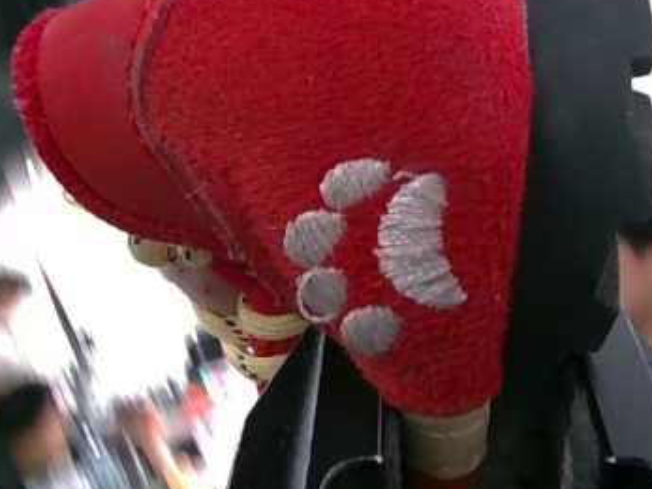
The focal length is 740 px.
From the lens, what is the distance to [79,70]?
2.94 inches

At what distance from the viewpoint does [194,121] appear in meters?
0.07

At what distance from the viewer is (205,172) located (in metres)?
0.07

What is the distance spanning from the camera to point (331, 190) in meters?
0.06

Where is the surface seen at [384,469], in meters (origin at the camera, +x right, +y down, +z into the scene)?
(0.005, 0.019, 0.063)

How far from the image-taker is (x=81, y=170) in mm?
80

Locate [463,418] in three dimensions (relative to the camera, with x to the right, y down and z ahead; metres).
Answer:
(0.013, 0.016, 0.068)

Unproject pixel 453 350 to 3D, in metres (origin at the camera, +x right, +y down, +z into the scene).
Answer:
(0.011, 0.009, 0.063)

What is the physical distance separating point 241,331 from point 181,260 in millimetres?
12

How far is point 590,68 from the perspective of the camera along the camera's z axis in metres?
0.06

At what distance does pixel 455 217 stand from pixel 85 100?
0.04m

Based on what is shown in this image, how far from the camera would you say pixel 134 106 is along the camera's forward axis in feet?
0.23

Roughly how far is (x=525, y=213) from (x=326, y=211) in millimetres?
17

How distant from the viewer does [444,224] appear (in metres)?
0.06

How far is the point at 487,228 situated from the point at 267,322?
0.131ft

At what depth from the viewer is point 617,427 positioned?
6.3 cm

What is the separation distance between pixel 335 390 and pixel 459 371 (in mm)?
13
